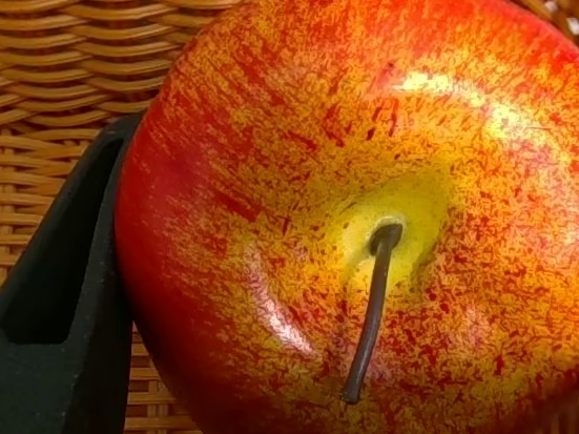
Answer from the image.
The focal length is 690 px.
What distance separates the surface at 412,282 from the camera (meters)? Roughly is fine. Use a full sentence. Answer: The estimated depth of the surface at 412,282 from the camera is 0.09 m.
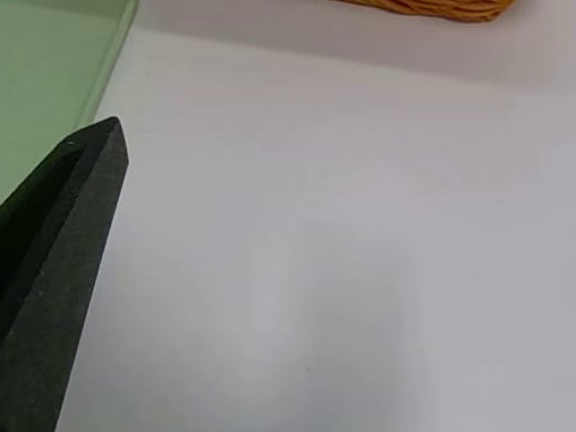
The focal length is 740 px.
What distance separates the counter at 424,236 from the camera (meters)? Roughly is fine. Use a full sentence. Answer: The estimated depth of the counter at 424,236 from the camera is 0.30 m.
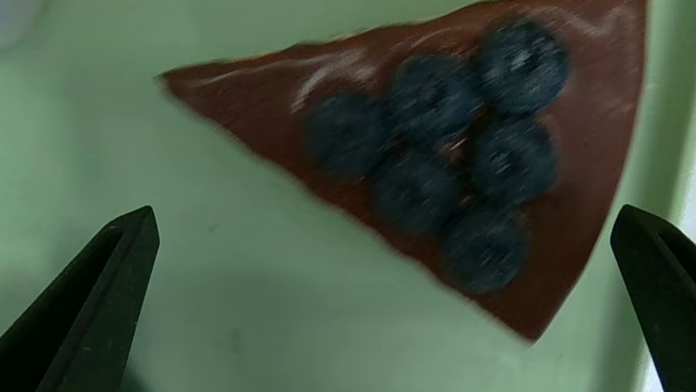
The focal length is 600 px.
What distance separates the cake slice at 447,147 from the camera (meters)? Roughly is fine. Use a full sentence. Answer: The estimated depth of the cake slice at 447,147 from the camera is 0.11 m.
